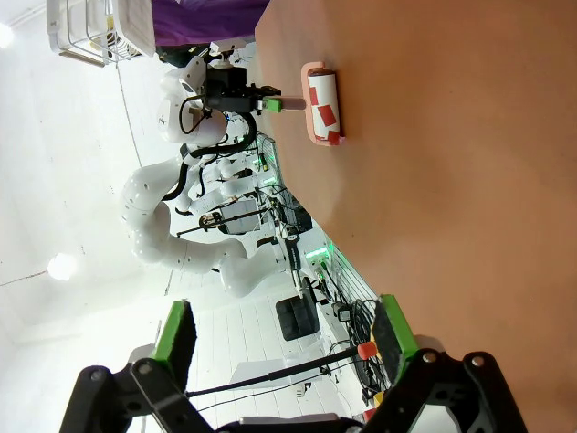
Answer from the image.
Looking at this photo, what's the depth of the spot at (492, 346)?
around 0.25 m
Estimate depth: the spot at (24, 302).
around 3.83 m
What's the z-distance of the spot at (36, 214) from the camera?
around 3.58 m
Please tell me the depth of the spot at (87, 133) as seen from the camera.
around 3.46 m
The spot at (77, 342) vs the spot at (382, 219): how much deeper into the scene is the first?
around 2.84 m
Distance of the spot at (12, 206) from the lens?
around 3.41 m
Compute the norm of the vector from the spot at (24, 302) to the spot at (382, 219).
around 5.58 m
